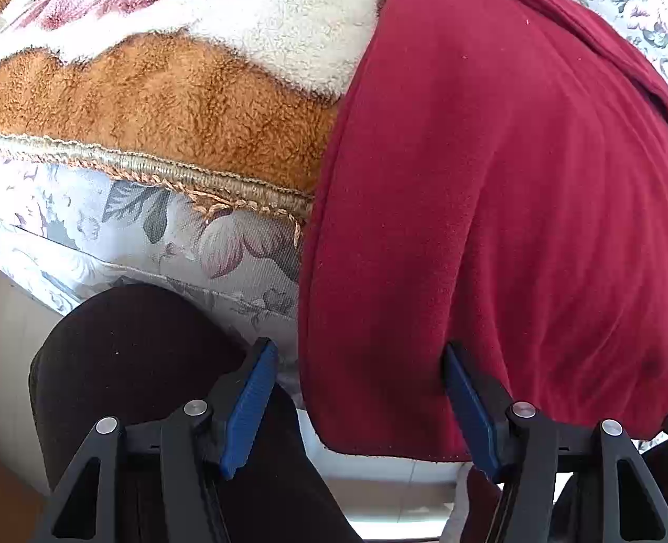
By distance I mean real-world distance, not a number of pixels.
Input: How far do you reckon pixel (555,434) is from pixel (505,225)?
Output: about 77 millimetres
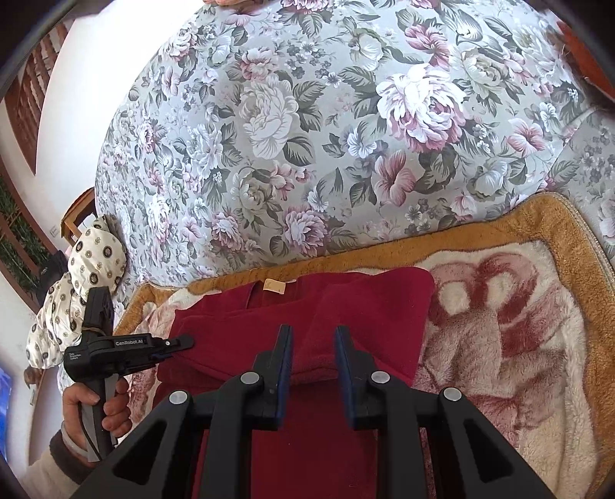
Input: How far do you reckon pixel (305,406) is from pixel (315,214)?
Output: about 254 millimetres
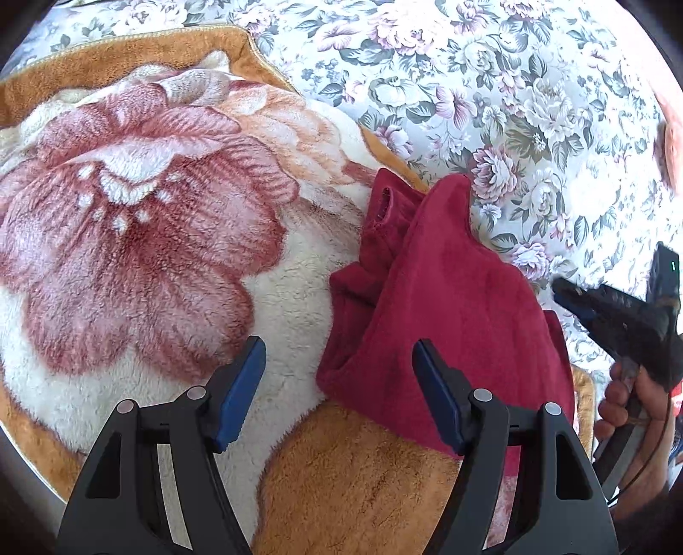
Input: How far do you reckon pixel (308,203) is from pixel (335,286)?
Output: about 72 millimetres
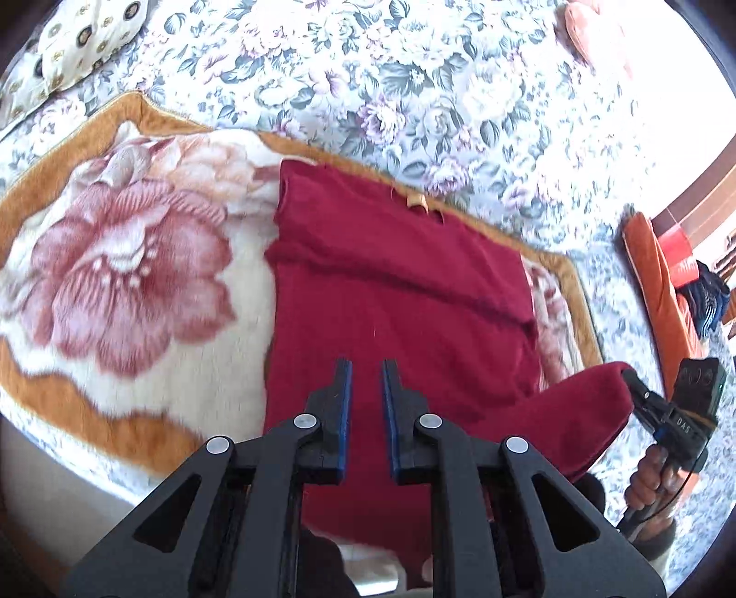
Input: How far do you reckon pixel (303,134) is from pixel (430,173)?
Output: about 229 millimetres
